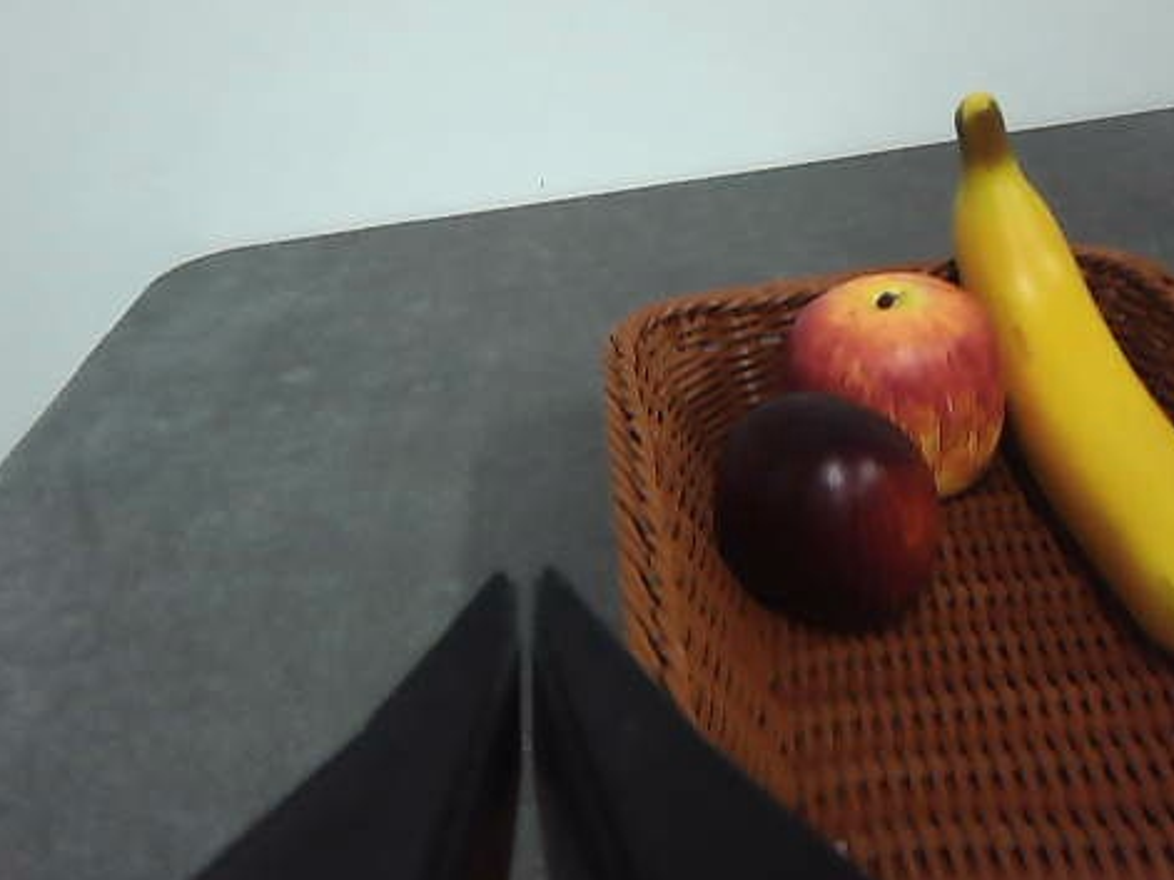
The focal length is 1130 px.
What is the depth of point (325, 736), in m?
0.338
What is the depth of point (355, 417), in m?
0.516
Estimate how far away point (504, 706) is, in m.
0.101
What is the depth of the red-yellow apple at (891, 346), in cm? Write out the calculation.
Real size ≈ 6.9 cm
Endpoints: (820, 295), (1000, 426)
Size in pixels = √((1000 - 820)² + (426 - 295)²) = 223 px
Depth = focal length · real size / size in pixels = 1130 · 6.9 / 223 = 35.0 cm
